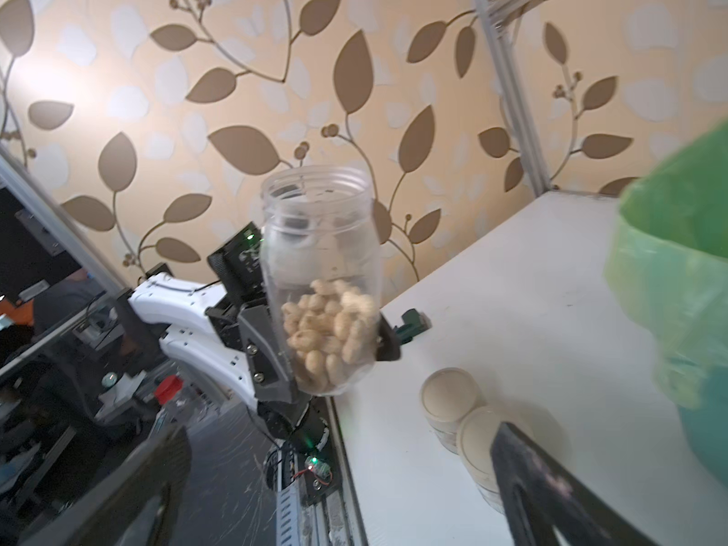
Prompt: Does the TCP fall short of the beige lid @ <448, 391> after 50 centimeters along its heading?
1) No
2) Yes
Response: 1

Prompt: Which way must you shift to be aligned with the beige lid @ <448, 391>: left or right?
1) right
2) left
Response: 1

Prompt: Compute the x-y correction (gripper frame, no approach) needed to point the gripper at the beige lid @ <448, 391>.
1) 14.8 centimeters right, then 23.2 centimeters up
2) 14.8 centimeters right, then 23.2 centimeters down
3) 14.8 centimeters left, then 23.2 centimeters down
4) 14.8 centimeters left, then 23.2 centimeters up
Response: 2

